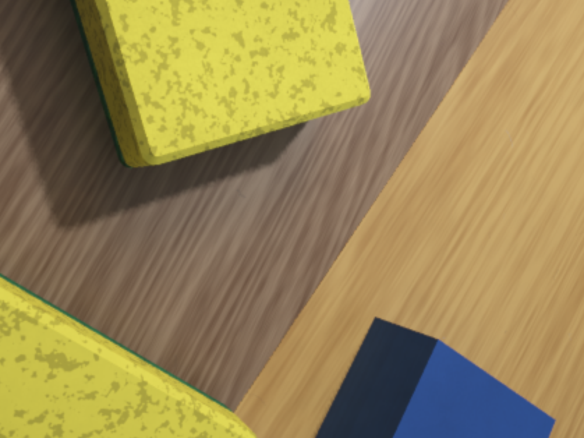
I'd like the distance from the camera to pixel (576, 98). Answer in a sentence.
=> Pixel (576, 98) is at a depth of 24.9 cm.
Is pixel (372, 105) nearer the camera than pixel (18, 396), or is it the reverse? Answer in a sentence.
=> From the camera's viewpoint, the closer of pixel (372, 105) and pixel (18, 396) is pixel (18, 396).
Which of pixel (278, 274) and pixel (452, 304) is at the front, depth-wise? Answer in a sentence.
=> Comparing how far pixel (278, 274) and pixel (452, 304) are from the camera, the nearer is pixel (278, 274).
